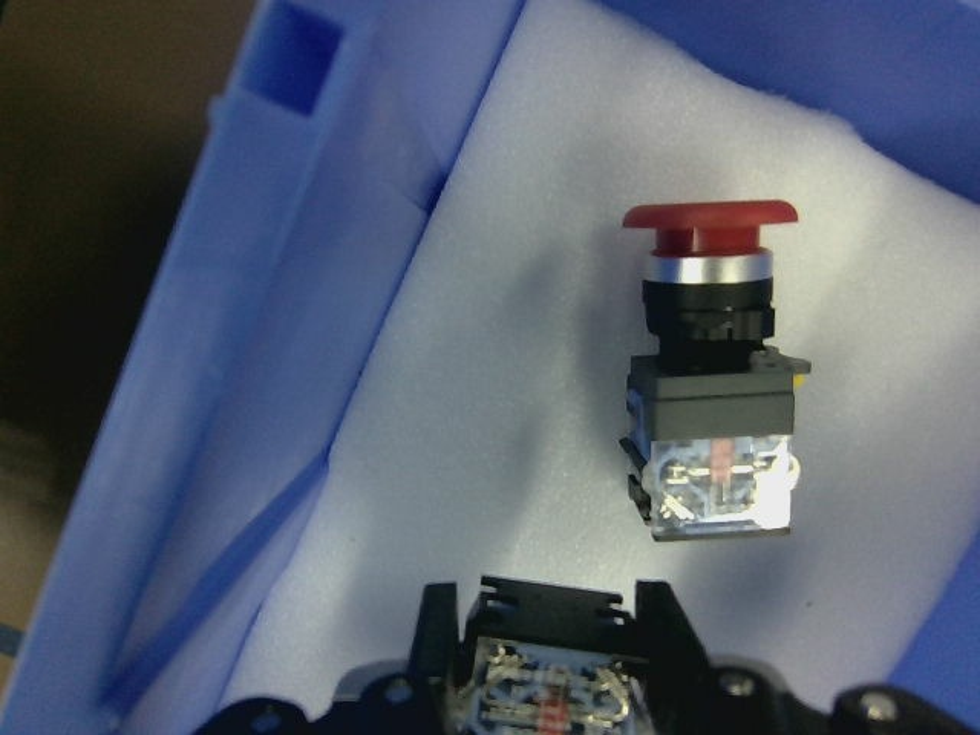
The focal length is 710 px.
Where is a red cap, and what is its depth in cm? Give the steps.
Location: (706, 228)
Opposite edges: (709, 202), (711, 254)
Size in pixels = sqrt((711 - 709)**2 + (254 - 202)**2) = 52 px
Physical size ~ 1.2 cm
Distance from the camera = focal length * physical size / size in pixels = 710 * 1.2 / 52 = 16.4 cm
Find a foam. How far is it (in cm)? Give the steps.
Location: (478, 466)
Opposite edges: (380, 339), (942, 584)
Size in pixels = sqrt((942 - 380)**2 + (584 - 339)**2) = 613 px
Physical size ~ 17.9 cm
Distance from the camera = focal length * physical size / size in pixels = 710 * 17.9 / 613 = 20.7 cm
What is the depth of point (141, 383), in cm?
8.3
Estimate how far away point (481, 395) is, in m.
0.200
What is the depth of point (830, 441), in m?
0.202
